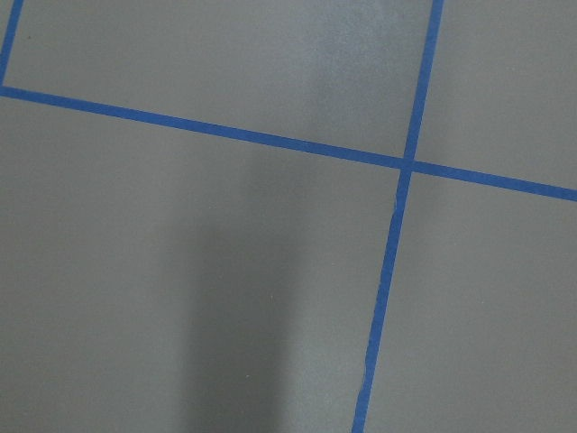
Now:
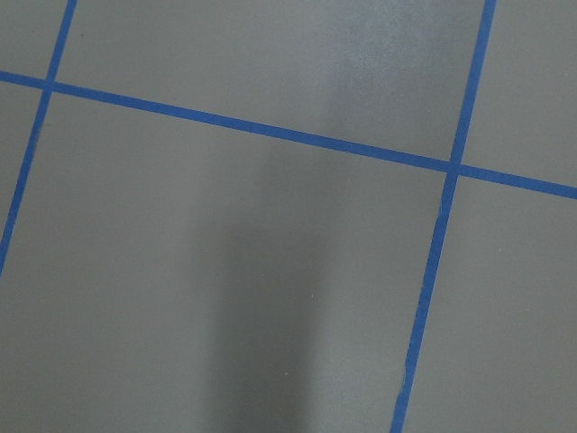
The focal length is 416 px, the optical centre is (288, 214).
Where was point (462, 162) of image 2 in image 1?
[415, 159]
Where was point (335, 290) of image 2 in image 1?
[294, 289]
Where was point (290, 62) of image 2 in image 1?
[243, 62]
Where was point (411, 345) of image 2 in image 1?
[370, 341]
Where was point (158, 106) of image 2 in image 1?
[109, 109]
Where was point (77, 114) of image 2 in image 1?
[25, 118]
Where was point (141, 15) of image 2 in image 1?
[89, 16]
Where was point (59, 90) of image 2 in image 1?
[5, 94]
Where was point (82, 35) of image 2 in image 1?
[29, 37]
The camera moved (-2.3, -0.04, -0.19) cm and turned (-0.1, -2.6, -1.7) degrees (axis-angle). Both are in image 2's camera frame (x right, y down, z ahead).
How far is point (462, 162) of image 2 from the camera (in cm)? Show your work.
Match in image 1: (415, 159)
Lens distortion: small
Without the rotation = (415, 159) rotated by (0.1, 2.6, 1.7) degrees = (438, 162)
Shift in x = 438 − 462 = -24 px
Pixels from centre = 438 − 288 = 150 px
Depth = (focal length × move right − pixels from centre × move ahead) / shift = (416 × (-2.3) − 150 × (-0.19)) / (-24) = (-956.8 − (-28.5)) / (-24) = -928.3 / (-24) = 38.7 cm
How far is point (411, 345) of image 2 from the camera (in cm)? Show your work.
Match in image 1: (370, 341)
Lens distortion: small
Without the rotation = (370, 341) rotated by (0.1, 2.6, 1.7) degrees = (386, 344)
Shift in x = 386 − 411 = -25 px
Pixels from centre = 386 − 288 = 98 px
Depth = (focal length × move right − pixels from centre × move ahead) / shift = (416 × (-2.3) − 98 × (-0.19)) / (-25) = (-956.8 − (-18.62)) / (-25) = -938.18 / (-25) = 37.5 cm
